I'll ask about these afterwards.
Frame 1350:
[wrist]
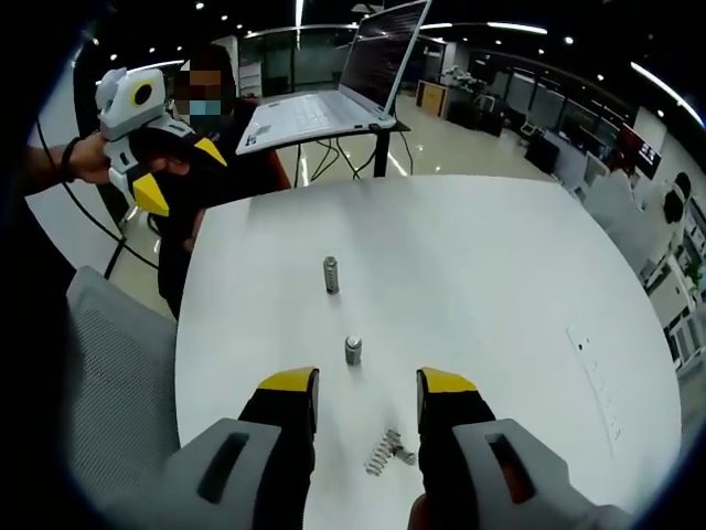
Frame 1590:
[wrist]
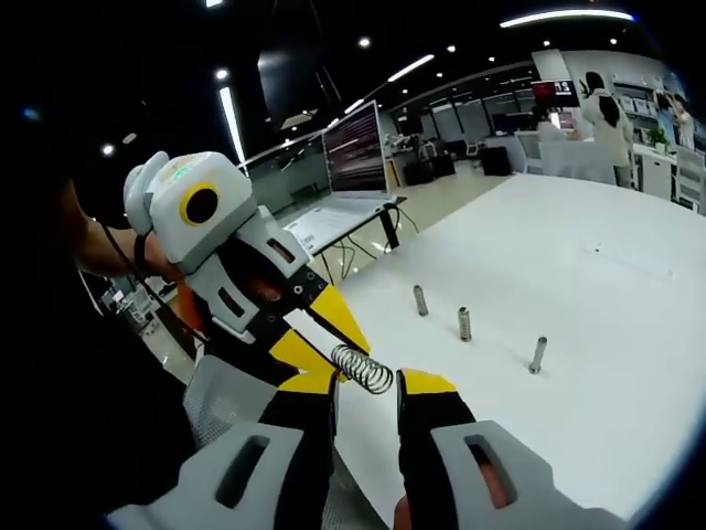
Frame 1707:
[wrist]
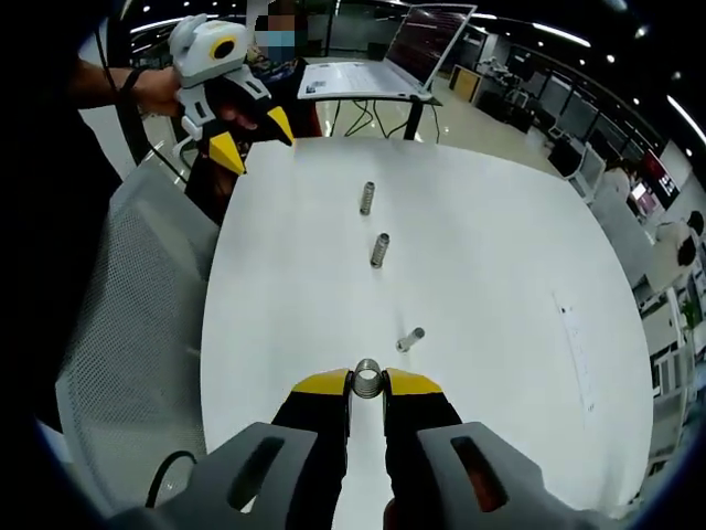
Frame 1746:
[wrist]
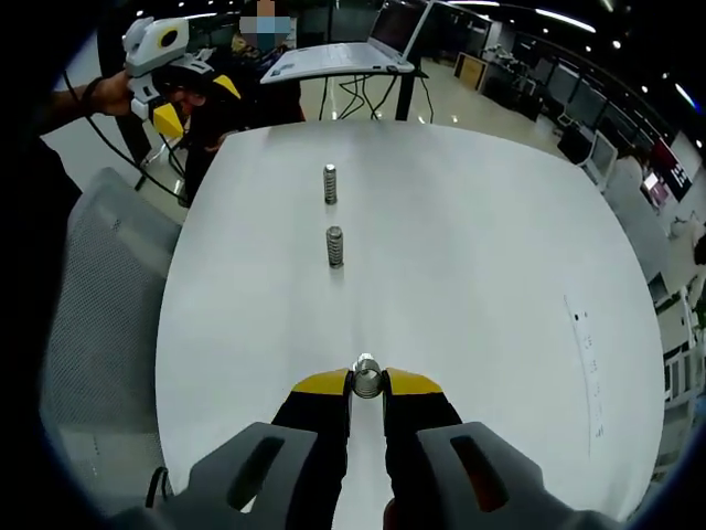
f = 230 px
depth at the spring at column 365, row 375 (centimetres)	11.6
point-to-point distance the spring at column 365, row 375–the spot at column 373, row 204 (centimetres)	24.0
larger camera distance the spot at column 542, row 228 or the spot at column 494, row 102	spot at column 494, row 102
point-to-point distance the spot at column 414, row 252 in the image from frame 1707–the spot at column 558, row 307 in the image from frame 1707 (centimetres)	30.6
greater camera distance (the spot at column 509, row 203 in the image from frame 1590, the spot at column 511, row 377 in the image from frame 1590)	spot at column 509, row 203 in the image from frame 1590
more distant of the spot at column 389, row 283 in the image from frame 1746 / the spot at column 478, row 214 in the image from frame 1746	spot at column 478, row 214 in the image from frame 1746
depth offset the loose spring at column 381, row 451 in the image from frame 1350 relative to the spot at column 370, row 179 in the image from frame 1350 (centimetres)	-30.7
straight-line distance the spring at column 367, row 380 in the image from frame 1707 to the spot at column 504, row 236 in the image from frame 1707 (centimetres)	40.1
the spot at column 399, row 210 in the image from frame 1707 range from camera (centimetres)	37.7
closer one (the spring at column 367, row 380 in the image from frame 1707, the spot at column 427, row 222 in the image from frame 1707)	spring at column 367, row 380 in the image from frame 1707
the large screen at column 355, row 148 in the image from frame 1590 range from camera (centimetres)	57.0
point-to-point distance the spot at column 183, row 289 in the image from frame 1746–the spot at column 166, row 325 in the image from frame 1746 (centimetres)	5.1
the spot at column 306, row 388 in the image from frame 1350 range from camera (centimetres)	8.6
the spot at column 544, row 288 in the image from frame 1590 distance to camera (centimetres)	31.0
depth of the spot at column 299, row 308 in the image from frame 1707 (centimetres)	27.0
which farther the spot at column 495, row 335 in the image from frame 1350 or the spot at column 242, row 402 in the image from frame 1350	spot at column 495, row 335 in the image from frame 1350
